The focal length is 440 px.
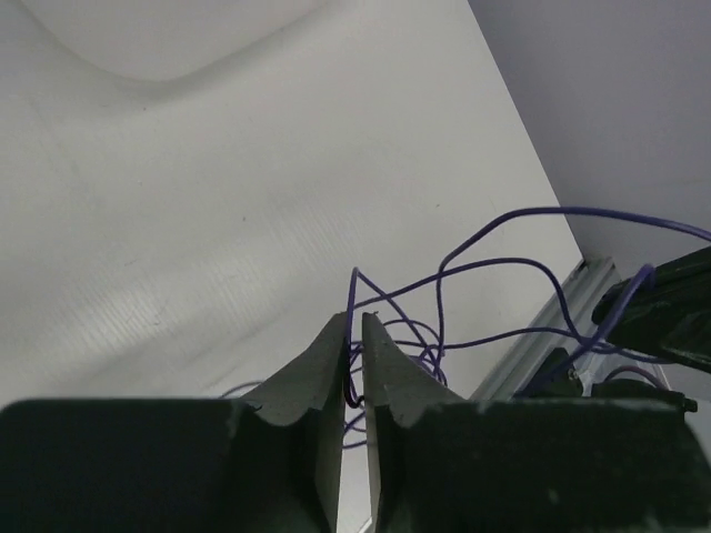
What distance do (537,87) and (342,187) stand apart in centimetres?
39.6

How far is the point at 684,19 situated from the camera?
0.481m

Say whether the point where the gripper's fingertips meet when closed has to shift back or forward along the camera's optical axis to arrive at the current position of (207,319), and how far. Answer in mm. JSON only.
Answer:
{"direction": "forward", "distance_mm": 156}

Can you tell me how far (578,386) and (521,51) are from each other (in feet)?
1.504

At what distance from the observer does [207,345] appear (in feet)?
0.990

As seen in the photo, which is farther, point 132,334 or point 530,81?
point 530,81

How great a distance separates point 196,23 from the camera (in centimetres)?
32.0

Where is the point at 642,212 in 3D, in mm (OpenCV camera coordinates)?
(398, -85, 603)

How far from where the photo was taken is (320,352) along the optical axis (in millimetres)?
106

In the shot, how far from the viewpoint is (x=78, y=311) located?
26.2cm

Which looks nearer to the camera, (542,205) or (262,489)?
(262,489)

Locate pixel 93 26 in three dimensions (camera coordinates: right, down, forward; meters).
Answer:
(-0.171, -0.160, 0.279)

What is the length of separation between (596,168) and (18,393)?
68.3 cm

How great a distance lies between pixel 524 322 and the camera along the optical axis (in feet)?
1.695

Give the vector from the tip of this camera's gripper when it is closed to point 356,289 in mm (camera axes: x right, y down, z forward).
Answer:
(0, -3, 231)

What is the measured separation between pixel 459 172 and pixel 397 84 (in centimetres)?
11.6

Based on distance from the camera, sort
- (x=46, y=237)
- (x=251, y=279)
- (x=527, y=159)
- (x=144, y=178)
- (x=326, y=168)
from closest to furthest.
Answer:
(x=46, y=237), (x=144, y=178), (x=251, y=279), (x=326, y=168), (x=527, y=159)

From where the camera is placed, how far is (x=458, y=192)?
48.0cm

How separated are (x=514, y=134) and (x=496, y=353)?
287 millimetres

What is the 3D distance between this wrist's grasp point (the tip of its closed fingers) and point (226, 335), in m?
0.188

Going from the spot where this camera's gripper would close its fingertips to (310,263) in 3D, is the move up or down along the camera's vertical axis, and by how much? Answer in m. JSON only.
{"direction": "up", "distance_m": 0.025}

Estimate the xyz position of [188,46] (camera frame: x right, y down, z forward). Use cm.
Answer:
(-12.6, -16.8, 31.9)

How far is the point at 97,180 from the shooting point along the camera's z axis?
0.279m

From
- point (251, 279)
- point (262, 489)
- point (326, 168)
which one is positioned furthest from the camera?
point (326, 168)

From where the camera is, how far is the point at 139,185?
293 millimetres

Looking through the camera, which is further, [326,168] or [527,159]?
[527,159]

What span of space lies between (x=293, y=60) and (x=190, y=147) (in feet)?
0.436
